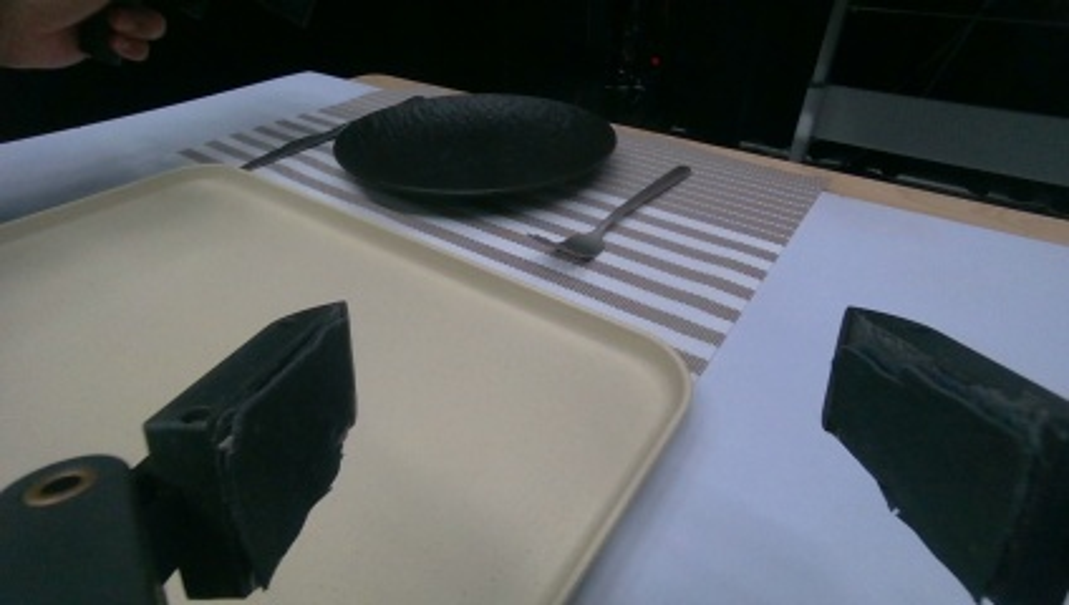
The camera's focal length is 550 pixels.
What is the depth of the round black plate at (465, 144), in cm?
39.9
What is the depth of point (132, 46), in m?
0.36
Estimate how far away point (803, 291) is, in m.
0.29
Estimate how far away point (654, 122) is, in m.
1.95
